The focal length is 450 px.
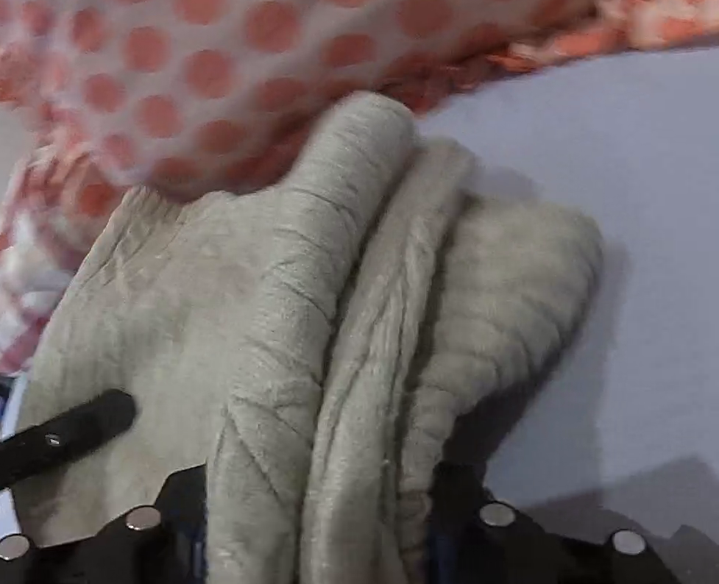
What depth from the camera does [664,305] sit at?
0.110 meters

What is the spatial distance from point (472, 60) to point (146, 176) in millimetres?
198

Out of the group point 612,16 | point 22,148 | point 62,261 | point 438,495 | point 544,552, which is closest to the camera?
point 544,552

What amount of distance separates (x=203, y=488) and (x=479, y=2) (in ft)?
0.676

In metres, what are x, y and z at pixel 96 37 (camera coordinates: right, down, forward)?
(-0.133, -0.137, 0.181)

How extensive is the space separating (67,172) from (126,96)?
0.121 m

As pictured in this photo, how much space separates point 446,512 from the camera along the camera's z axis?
3.08 inches

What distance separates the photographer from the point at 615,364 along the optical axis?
113mm

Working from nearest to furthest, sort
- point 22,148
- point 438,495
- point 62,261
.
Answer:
point 438,495, point 62,261, point 22,148

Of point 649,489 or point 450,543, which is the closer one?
point 450,543

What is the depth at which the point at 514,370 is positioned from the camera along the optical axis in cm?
10.9

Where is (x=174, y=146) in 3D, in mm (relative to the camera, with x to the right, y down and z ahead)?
(-103, -84, 233)

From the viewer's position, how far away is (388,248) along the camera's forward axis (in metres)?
0.108

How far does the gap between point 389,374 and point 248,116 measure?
7.09 inches

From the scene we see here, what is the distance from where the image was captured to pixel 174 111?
8.48 inches

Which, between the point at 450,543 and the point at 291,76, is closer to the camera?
the point at 450,543

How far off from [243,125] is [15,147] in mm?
374

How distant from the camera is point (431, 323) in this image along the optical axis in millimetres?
108

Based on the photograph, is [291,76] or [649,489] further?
[291,76]

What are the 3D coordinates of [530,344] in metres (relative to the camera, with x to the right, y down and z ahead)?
(0.044, 0.013, 0.110)

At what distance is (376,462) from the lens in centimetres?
8.2

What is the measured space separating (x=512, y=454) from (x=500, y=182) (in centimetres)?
10.4

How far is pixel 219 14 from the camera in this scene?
17.5cm
